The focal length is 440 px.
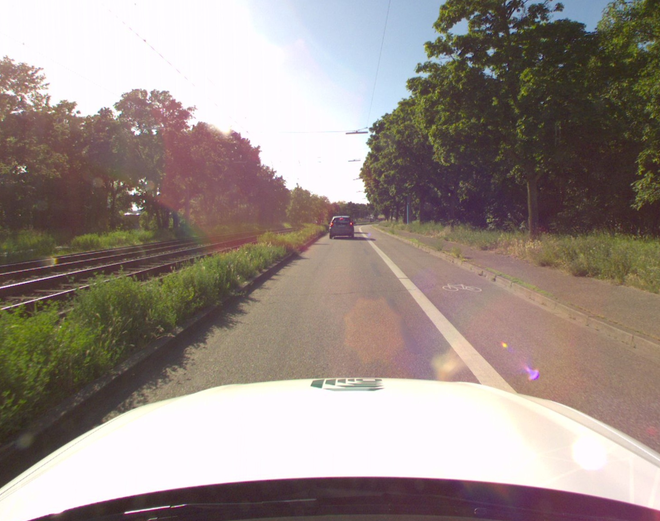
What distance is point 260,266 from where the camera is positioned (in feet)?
36.6

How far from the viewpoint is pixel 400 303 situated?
24.8 ft

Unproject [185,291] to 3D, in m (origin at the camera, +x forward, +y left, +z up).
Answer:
(6.36, 2.06, -0.41)

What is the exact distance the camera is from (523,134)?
12.0m

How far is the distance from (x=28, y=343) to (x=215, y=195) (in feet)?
229

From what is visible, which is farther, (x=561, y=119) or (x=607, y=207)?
(x=607, y=207)

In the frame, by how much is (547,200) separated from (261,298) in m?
23.1

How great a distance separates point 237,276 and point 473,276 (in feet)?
18.7

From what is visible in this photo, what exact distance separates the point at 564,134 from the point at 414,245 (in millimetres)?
10361

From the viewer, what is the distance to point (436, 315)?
676cm

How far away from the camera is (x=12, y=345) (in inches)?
130

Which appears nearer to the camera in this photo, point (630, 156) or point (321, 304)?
point (321, 304)

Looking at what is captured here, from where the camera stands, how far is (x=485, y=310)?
712cm

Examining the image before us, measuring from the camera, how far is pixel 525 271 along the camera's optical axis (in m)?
10.5

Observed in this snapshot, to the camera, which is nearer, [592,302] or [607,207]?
[592,302]

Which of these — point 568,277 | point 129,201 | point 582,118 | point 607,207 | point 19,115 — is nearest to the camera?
point 568,277

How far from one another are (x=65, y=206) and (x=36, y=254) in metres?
24.8

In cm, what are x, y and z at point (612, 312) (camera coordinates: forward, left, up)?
(646, -419, -75)

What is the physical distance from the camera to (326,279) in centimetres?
1032

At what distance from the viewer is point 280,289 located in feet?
29.4

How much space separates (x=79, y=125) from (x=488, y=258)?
42584 mm

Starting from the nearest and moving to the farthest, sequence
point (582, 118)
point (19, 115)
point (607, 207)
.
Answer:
point (582, 118)
point (607, 207)
point (19, 115)

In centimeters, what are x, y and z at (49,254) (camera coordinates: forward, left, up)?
(1504, 949, 25)
